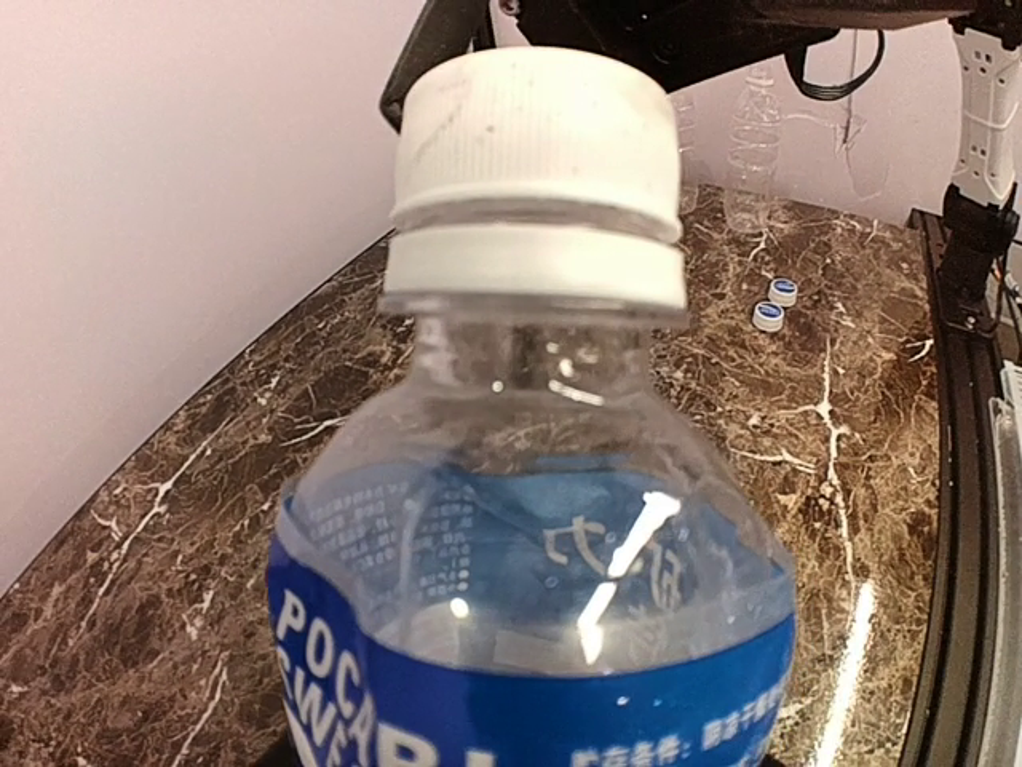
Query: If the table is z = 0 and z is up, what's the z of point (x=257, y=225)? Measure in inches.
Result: 4.3 in
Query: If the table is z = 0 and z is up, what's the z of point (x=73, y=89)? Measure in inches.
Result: 13.9 in
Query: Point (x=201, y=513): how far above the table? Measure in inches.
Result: 0.0 in
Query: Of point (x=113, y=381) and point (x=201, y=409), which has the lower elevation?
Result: Point (x=201, y=409)
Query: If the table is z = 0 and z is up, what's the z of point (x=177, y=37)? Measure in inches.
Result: 14.1 in
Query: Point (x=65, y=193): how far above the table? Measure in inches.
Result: 10.3 in
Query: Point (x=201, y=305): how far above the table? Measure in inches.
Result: 2.6 in
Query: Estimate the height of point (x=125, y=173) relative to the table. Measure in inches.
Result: 9.7 in
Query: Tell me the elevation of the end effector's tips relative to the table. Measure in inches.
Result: 9.0 in
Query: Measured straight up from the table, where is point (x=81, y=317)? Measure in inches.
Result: 5.7 in
